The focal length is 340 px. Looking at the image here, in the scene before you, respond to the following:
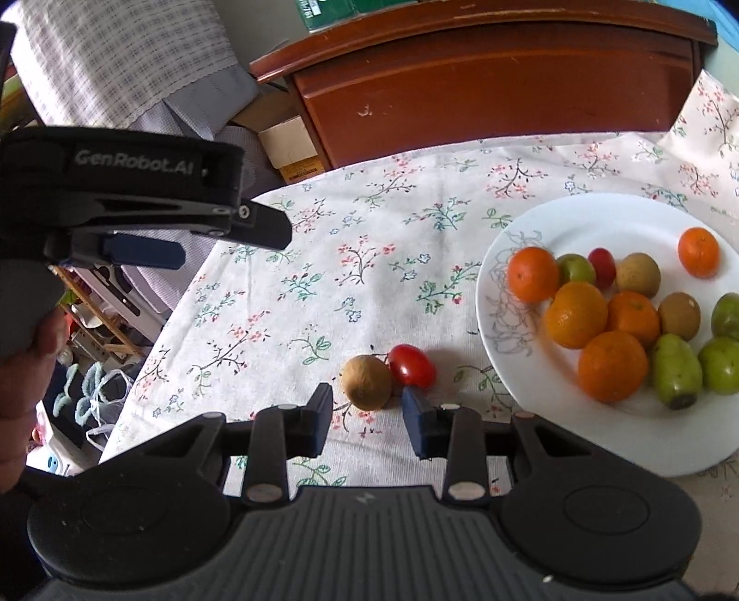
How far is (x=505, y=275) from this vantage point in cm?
19.0

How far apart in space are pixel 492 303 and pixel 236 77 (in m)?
0.606

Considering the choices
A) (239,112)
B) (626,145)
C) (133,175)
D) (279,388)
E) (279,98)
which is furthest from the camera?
(279,98)

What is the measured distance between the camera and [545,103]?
25.6 cm

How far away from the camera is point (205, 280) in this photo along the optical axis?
327 mm

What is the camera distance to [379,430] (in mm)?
169

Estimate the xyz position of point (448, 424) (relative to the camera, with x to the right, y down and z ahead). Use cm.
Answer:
(2.5, 3.3, 9.6)

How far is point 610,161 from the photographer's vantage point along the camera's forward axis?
24.3 centimetres

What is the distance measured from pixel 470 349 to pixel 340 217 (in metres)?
0.198

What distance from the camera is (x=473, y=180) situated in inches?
11.10

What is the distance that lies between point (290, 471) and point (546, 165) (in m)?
0.306

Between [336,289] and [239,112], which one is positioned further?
[239,112]

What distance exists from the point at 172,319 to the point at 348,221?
0.650ft

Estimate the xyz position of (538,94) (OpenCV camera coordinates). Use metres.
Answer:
(0.166, -0.207, 0.250)

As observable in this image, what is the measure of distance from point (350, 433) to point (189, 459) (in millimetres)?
119

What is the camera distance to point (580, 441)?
6.7 cm

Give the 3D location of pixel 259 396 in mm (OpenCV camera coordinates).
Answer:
(-67, 54, 209)

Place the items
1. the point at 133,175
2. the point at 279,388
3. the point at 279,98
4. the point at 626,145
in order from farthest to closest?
the point at 279,98 → the point at 626,145 → the point at 279,388 → the point at 133,175

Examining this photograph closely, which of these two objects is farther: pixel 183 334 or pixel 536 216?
pixel 183 334

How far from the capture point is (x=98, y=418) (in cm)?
46.8

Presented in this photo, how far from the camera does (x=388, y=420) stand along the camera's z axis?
171 millimetres

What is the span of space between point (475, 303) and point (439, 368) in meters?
0.047

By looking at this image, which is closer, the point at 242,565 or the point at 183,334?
the point at 242,565
